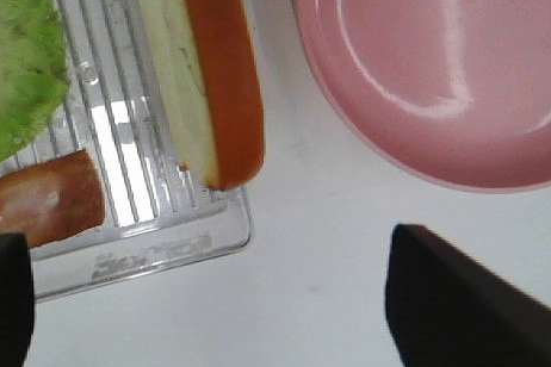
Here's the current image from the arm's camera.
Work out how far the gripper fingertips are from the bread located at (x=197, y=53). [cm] 8.3 cm
